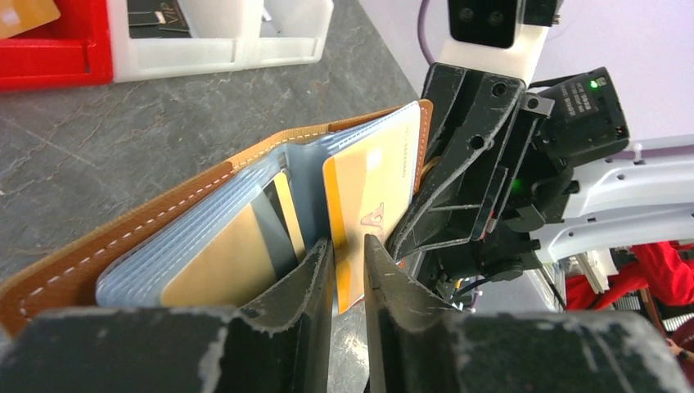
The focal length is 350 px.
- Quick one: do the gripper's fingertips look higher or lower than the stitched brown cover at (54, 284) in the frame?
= higher
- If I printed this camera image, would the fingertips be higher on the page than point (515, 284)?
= yes
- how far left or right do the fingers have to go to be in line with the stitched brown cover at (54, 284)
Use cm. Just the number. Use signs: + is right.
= -6.6
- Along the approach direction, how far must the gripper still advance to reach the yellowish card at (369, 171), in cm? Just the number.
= 1.6
